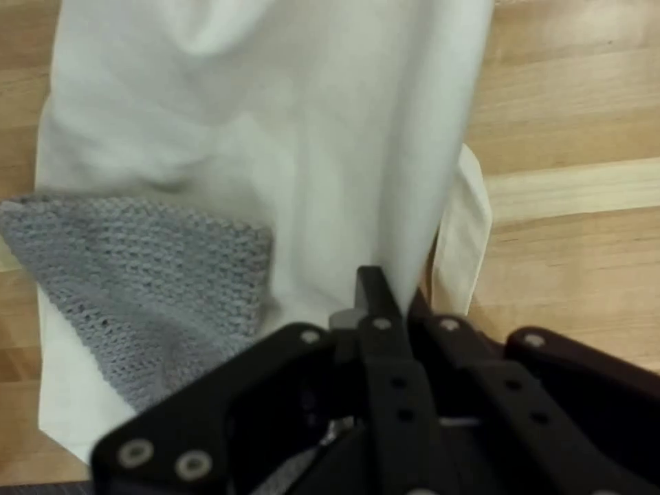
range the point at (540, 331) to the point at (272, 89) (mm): 150
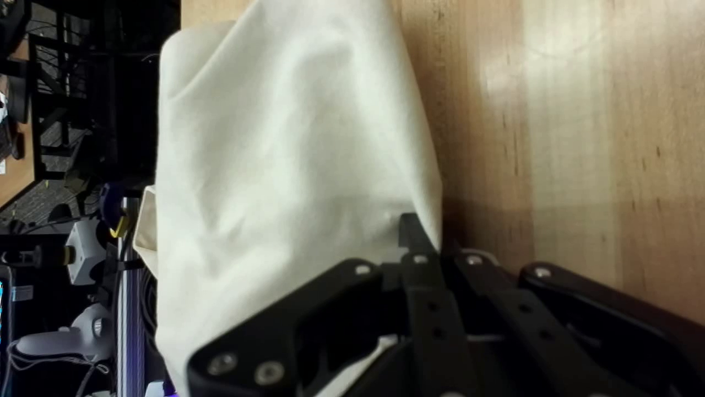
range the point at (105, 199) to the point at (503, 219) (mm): 603
